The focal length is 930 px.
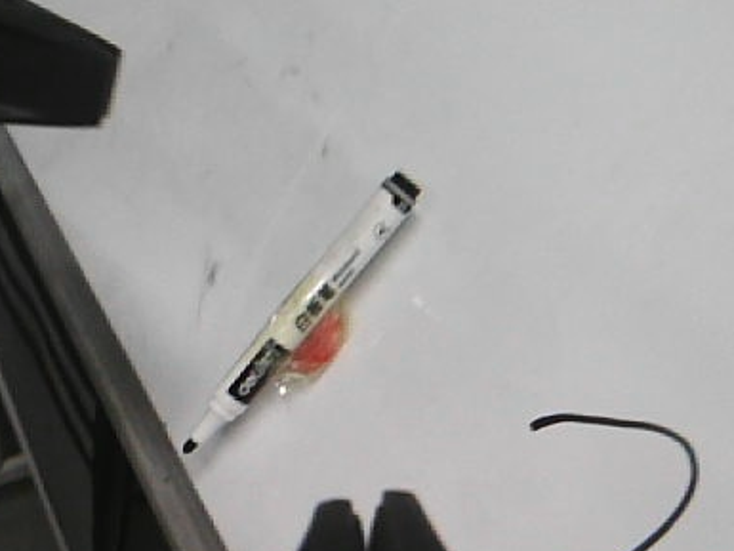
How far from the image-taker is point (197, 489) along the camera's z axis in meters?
0.380

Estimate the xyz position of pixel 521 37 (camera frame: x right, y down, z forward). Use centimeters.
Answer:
(6.2, -9.5, 37.7)

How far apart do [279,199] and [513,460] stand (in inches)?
6.58

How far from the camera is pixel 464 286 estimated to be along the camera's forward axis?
0.349 meters

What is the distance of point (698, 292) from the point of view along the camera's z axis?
30.0 cm

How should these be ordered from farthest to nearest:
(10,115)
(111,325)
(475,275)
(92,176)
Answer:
1. (92,176)
2. (111,325)
3. (475,275)
4. (10,115)

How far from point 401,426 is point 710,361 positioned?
111 millimetres

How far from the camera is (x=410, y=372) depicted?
13.65 inches

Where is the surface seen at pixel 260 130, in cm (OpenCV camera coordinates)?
(-5.0, -6.7, 43.8)

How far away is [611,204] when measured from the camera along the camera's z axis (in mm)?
329

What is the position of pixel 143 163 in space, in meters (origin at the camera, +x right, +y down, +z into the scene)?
(-0.112, -0.056, 0.474)

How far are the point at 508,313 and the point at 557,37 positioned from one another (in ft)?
0.372

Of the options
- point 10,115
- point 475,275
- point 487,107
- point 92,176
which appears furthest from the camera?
point 92,176

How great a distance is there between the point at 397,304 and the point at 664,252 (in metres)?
0.103

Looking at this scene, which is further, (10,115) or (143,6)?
(143,6)

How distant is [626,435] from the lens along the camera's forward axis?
0.296 m

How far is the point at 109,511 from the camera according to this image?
648 mm

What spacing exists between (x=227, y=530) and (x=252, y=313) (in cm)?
9.1

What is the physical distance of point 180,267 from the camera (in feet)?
1.423

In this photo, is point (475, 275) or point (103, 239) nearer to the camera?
point (475, 275)

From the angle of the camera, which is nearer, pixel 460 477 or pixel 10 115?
pixel 10 115

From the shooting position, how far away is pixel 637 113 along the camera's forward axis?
1.103ft
